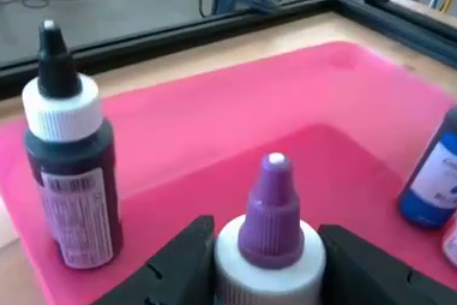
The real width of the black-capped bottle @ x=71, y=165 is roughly 3.3 centimeters.
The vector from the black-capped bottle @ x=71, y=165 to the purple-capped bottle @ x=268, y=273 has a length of 9.8 centimeters.
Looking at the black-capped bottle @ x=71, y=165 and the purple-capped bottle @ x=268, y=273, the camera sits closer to the purple-capped bottle.
